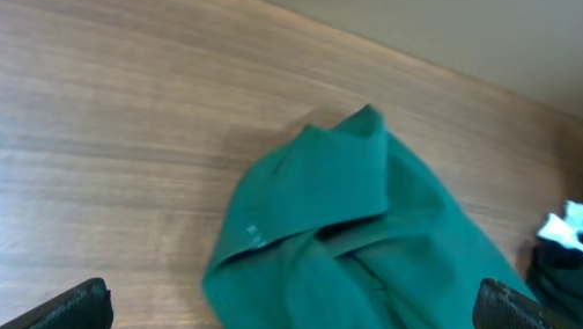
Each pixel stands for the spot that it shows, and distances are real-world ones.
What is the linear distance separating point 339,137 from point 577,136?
620 mm

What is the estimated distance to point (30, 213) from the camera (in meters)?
0.291

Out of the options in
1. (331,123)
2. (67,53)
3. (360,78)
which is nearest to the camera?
(67,53)

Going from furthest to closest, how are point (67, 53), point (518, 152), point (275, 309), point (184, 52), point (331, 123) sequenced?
point (518, 152) > point (331, 123) > point (184, 52) > point (67, 53) > point (275, 309)

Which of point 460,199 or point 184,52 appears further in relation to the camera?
point 460,199

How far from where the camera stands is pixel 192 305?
0.318m

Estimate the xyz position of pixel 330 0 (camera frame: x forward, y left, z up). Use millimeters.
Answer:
(468, -49, 205)

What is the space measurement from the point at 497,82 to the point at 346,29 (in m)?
0.299

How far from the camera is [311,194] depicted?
0.340 meters

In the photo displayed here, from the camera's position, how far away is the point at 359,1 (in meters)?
0.469

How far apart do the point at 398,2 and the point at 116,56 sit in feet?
1.108

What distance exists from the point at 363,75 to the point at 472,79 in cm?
23.1

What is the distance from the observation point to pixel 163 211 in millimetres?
334

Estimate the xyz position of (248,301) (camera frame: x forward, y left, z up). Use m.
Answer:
(0.317, 0.037, -0.116)

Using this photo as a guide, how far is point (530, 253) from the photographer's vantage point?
534 mm

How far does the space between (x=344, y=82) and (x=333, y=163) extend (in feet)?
0.565

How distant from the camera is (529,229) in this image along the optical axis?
55.1cm

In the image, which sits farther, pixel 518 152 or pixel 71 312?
pixel 518 152

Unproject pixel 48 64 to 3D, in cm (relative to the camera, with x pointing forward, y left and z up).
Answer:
(33.3, 21.7, 8.9)

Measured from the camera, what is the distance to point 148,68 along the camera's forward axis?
37.3cm

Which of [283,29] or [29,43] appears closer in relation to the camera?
[29,43]

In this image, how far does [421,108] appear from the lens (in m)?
0.534

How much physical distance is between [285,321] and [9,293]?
0.674 ft
